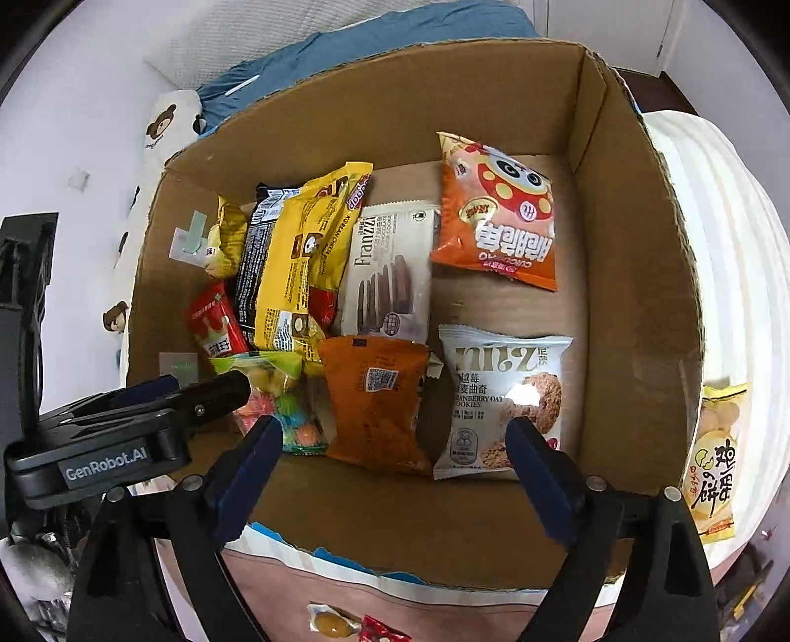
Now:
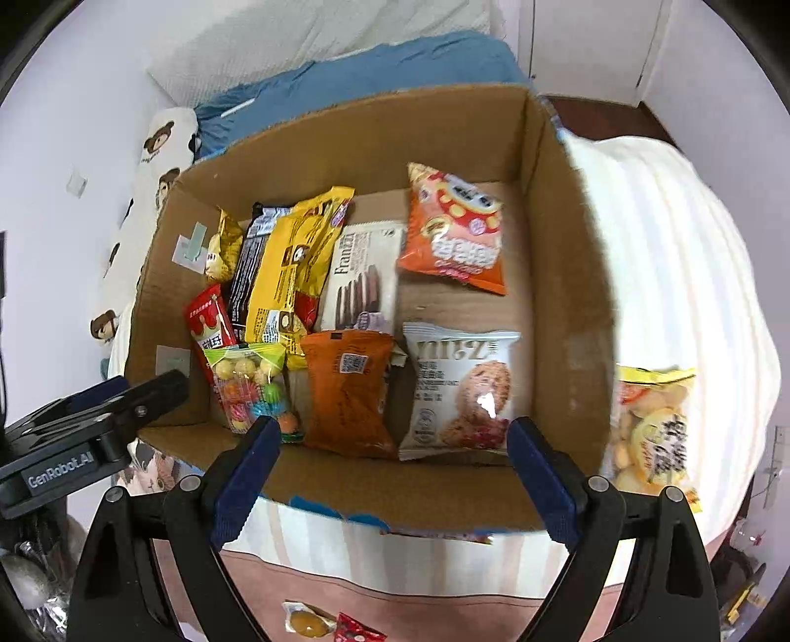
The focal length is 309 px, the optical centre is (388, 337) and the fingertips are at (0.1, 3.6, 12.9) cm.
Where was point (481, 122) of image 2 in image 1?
[526, 84]
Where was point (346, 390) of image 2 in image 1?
[373, 407]
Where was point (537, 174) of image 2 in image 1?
[593, 148]
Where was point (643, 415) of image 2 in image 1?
[698, 437]
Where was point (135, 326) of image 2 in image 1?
[133, 332]
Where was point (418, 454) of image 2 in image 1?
[455, 473]
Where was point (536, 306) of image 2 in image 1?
[591, 304]
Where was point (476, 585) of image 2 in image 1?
[505, 595]
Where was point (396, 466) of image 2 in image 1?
[429, 483]
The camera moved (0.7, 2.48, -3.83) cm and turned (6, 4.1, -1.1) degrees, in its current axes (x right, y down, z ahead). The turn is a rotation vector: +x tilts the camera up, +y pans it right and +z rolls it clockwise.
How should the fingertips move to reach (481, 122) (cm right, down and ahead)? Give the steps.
In image 1: (526, 84)
Lens distortion: too large to triangulate
Estimated depth ≈ 18.6 cm
Right of the camera ≈ 7.1 cm
Down from the camera ≈ -16.4 cm
Offset = (right, down, depth) - fingertips = (7.1, -16.4, 18.6) - (0.1, 3.6, 12.9) = (7.0, -20.0, 5.7) cm
Is that point where the fingertips would close? no
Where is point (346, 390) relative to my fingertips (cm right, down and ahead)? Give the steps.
In image 1: (373, 407)
Lens distortion: small
Corrected for the turn = (373, 407) rotated by (-6, -4.1, 1.1) degrees = (348, 442)
Parallax in y = 442 - 390 = 52 px
Pixels from centre = 442 - 337 = 105 px
Depth = (focal length · move down - pixels from centre · move ahead) / parallax = (309 · 2.48 - 105 · (-3.83)) / 52 = (766.32 - (-402.15)) / 52 = 1168.47 / 52 = 22.5 cm
Right of the camera = (x - centre x) · depth / focal length = (346 - 388) · 22.5 / 309 = -3.1 cm
Down from the camera = (y - centre y) · depth / focal length = (390 - 337) · 22.5 / 309 = 3.9 cm
Offset = (right, down, depth) - fingertips = (-3.1, 3.9, 22.5) - (0.1, 3.6, 12.9) = (-3.2, 0.3, 9.6) cm
Is that point where the fingertips would close? no
